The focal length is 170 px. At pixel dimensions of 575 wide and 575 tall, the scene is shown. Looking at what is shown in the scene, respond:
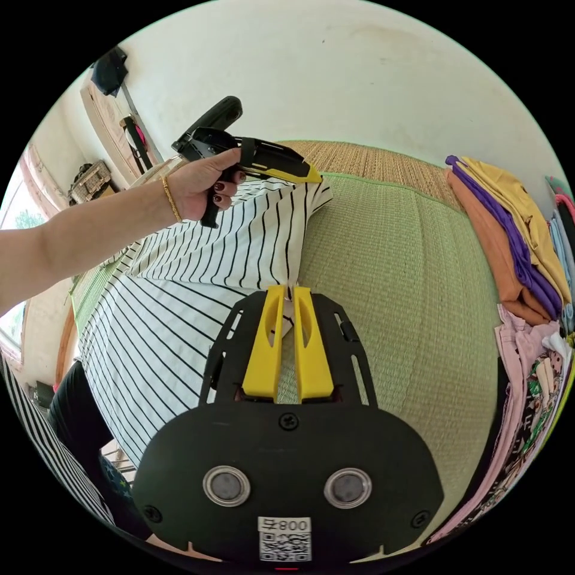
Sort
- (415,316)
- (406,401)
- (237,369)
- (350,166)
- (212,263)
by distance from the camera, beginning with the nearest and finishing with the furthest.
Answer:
(237,369) < (406,401) < (415,316) < (212,263) < (350,166)

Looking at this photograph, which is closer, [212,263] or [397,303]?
[397,303]

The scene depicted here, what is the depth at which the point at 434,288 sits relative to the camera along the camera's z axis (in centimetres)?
17.2

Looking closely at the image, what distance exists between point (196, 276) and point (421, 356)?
326 mm

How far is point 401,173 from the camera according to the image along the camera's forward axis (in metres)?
0.305

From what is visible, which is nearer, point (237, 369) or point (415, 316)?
point (237, 369)

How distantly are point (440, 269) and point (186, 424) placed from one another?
0.297 metres

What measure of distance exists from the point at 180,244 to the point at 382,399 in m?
0.415

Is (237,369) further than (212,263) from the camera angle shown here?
No

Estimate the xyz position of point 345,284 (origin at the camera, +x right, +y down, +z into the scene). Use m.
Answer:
(0.068, -0.008, 0.201)

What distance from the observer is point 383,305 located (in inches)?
7.01

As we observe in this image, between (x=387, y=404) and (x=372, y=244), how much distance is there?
0.671ft

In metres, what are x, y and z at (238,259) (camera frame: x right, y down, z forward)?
(-0.075, -0.045, 0.232)

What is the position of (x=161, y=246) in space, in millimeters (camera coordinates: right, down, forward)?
(-297, -102, 311)

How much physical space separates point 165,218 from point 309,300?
19.9 centimetres

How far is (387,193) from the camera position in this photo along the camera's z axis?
26.9cm

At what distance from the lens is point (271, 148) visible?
158 mm

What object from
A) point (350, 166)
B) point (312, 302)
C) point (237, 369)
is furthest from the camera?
point (350, 166)

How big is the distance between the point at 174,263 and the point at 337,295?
294mm

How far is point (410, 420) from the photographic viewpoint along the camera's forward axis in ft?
0.381

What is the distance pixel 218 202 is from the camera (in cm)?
18.8

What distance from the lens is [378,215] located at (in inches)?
9.59

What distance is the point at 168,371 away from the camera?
0.188 meters
